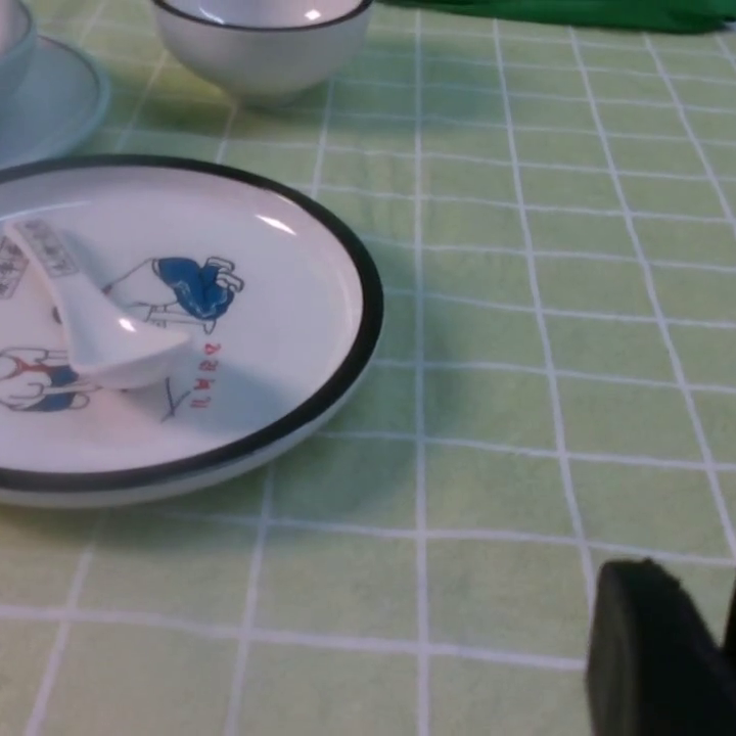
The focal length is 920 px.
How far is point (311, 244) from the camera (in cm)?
36.2
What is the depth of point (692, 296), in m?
0.371
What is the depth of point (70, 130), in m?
0.412
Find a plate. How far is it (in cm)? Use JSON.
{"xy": [232, 264], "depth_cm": 36.2}
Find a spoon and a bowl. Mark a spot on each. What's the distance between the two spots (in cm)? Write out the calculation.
Spoon: pixel (127, 351), depth ≈ 30.1 cm
Bowl: pixel (264, 47), depth ≈ 42.7 cm
Gap across the image ≈ 14.8 cm
Depth gap = 42.7 - 30.1 = 12.6 cm
Straight-line distance = √(gap across the image² + depth gap²) = √(14.8² + 12.6²) = 19.4 cm
